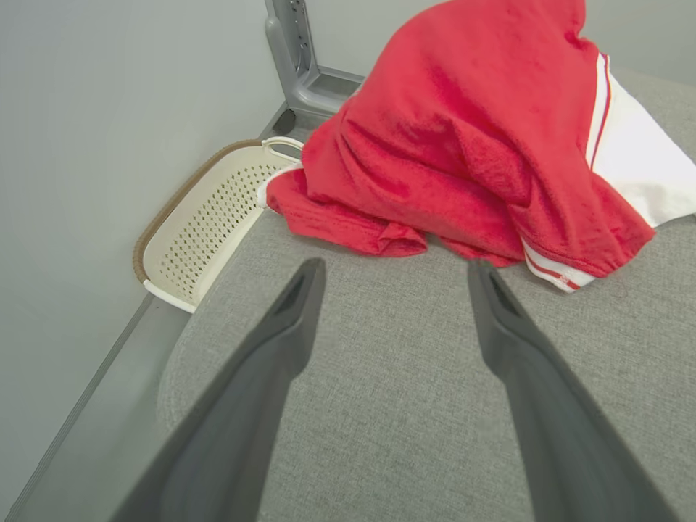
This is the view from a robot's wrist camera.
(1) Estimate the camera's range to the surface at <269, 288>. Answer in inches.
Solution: 10.1 in.
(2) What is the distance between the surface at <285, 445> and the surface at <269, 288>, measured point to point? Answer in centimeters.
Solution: Looks like 10.1 cm.
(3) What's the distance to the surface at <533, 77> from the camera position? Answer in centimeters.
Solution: The surface at <533, 77> sits about 21.0 cm away.
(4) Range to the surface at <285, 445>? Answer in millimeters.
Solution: Maybe 209 mm.
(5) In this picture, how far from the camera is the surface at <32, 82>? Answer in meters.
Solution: Roughly 0.359 m from the viewpoint.
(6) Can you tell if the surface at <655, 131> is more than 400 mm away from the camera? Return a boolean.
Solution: false
